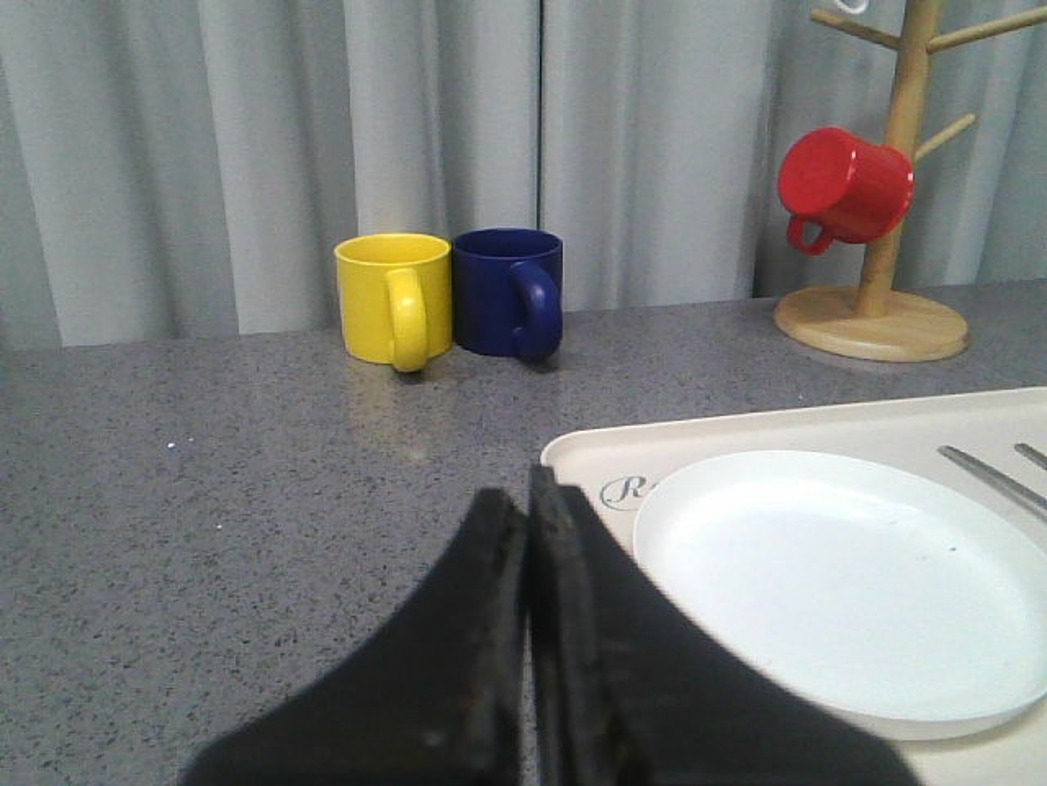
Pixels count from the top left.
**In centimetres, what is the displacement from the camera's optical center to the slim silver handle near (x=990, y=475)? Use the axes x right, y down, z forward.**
(26.5, 6.8, 46.0)

